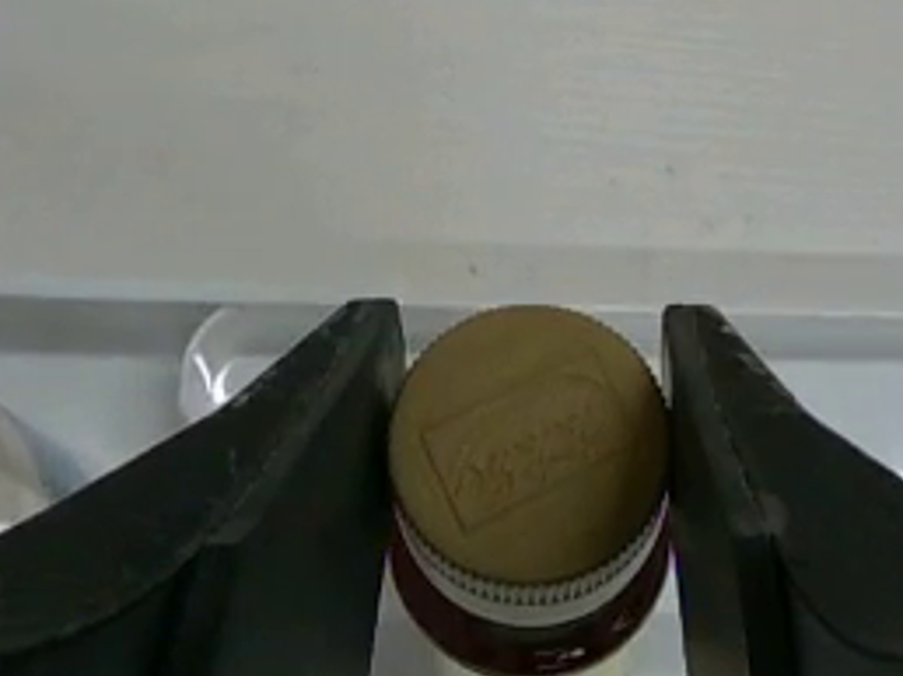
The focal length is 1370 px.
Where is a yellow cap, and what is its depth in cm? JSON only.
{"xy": [533, 418], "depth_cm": 13.5}
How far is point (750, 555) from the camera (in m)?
0.084
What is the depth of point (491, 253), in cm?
32.7
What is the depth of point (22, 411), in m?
0.296
